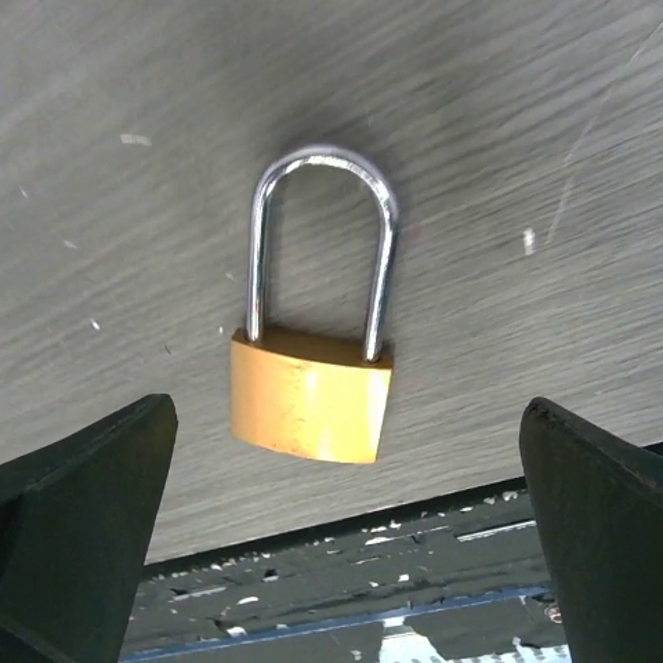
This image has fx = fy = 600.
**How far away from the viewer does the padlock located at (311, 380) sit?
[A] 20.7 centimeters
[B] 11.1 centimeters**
A

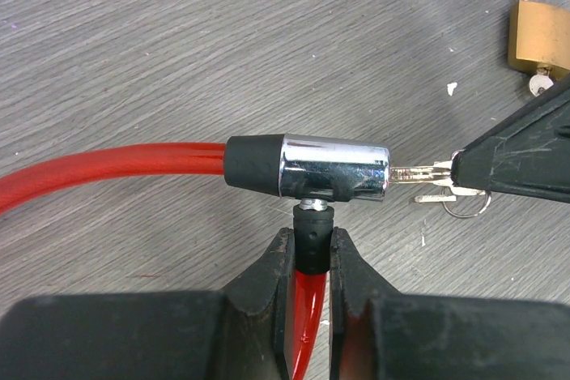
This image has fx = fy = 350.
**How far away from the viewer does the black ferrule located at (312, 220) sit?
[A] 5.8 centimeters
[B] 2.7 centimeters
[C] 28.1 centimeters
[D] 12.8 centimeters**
D

